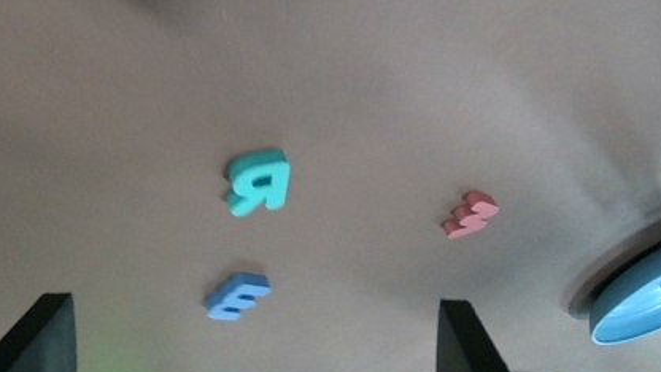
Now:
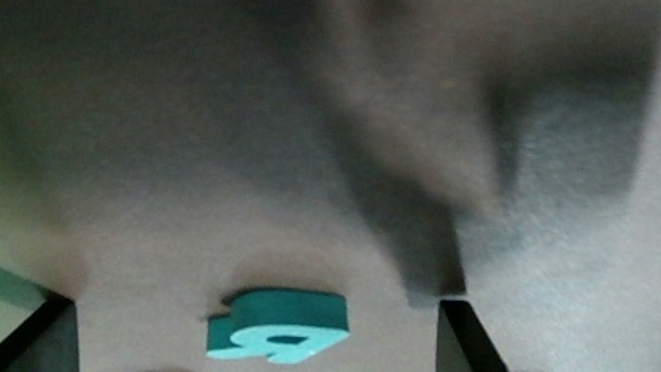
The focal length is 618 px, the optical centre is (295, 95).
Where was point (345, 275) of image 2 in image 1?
[268, 132]
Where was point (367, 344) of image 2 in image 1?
[326, 188]
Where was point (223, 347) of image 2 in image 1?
[237, 201]
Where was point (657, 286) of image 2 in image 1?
[427, 79]
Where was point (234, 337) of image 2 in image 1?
[236, 191]
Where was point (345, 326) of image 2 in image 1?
[284, 158]
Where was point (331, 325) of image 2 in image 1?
[275, 159]
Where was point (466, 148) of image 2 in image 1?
[255, 39]
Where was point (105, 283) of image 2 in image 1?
[164, 184]
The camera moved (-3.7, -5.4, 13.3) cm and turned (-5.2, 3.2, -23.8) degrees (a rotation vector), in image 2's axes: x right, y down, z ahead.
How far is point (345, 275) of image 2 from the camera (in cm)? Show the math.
Same point in image 1: (268, 132)
Lens distortion: small
Without the rotation = (268, 132) rotated by (5.2, -3.2, 23.8) degrees = (233, 56)
Shift in y = 56 - 275 = -219 px
Pixels from centre = 56 - 95 = -39 px
Depth = (focal length · move down - pixels from centre · move ahead) / shift = (618 · (-5.4) - (-39) · 13.3) / (-219) = (-3337.2 - (-518.7)) / (-219) = -2818.5 / (-219) = 12.9 cm
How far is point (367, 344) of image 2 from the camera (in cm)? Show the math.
Same point in image 1: (326, 188)
Lens distortion: small
Without the rotation = (326, 188) rotated by (5.2, -3.2, 23.8) degrees = (264, 130)
Shift in y = 130 - 344 = -214 px
Pixels from centre = 130 - 95 = 35 px
Depth = (focal length · move down - pixels from centre · move ahead) / shift = (618 · (-5.4) - 35 · 13.3) / (-214) = (-3337.2 - 465.5) / (-214) = -3802.7 / (-214) = 17.8 cm
